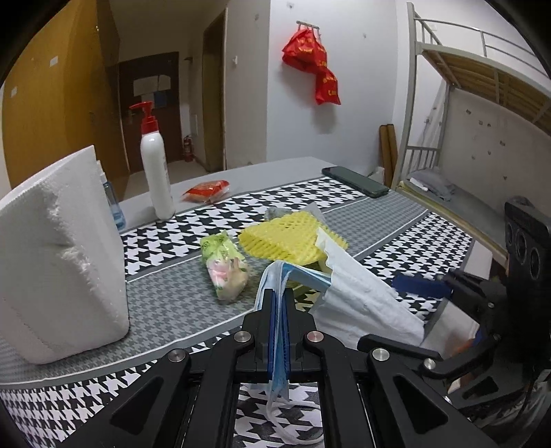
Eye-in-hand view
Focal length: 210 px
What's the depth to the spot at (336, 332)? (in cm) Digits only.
13
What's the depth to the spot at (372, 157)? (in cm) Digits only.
204
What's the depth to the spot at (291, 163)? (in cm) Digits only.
59
